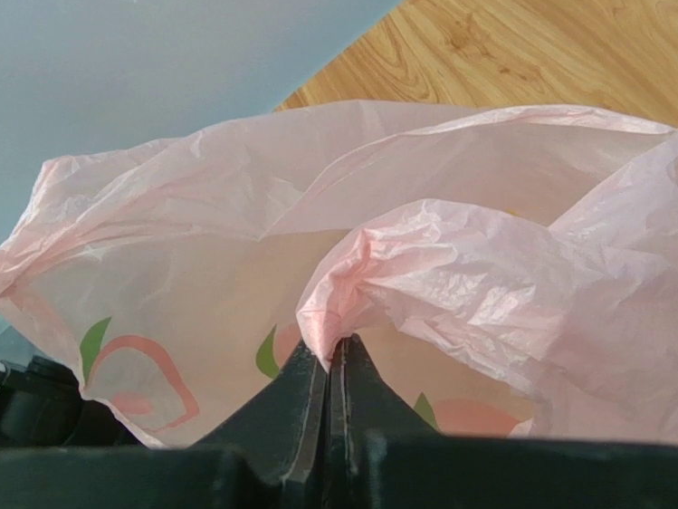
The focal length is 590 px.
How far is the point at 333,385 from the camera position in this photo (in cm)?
10.4

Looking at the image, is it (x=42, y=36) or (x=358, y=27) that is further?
(x=358, y=27)

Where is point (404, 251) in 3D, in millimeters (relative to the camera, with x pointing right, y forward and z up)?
(14, 131, 1)

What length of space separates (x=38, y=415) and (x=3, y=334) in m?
0.37

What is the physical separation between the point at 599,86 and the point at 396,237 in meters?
0.42

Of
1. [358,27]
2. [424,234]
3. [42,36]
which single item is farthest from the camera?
[358,27]

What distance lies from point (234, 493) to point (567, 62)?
54.4cm

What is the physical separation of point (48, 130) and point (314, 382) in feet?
2.23

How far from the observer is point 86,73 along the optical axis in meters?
0.64

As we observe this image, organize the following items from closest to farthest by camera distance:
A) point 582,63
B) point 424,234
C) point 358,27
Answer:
point 424,234 < point 582,63 < point 358,27

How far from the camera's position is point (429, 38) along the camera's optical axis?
0.61m

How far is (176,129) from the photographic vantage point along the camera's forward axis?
28.77 inches

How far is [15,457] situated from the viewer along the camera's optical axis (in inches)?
1.30

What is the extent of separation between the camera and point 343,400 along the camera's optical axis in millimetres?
96

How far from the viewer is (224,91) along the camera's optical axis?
720mm

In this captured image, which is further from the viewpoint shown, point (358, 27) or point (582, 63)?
point (358, 27)

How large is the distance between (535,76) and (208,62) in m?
0.37

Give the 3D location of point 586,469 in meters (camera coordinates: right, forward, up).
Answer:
(0.014, 0.033, -0.012)

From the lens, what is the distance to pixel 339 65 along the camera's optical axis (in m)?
0.66

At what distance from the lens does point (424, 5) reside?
24.82 inches

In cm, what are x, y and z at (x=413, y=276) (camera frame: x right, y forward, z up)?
(1.6, 13.1, -0.5)

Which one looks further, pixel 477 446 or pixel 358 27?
pixel 358 27
